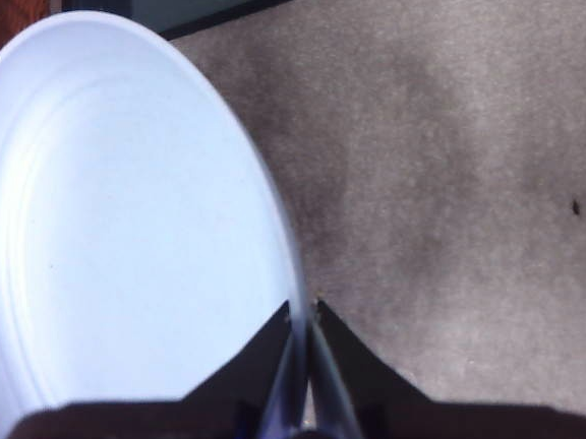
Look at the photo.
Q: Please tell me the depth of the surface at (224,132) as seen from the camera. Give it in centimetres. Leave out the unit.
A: 15.2
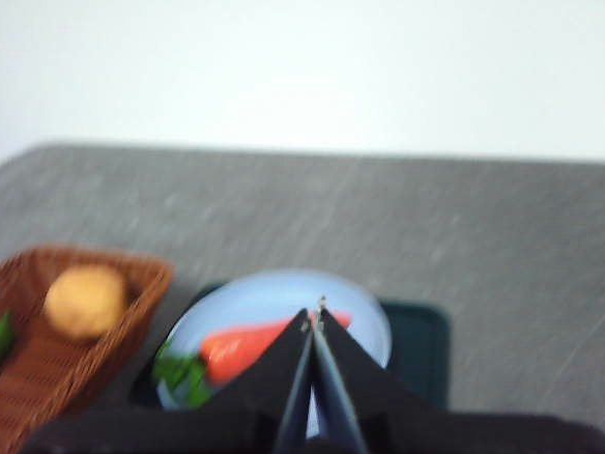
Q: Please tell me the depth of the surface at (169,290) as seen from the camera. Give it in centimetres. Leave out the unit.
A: 53.1
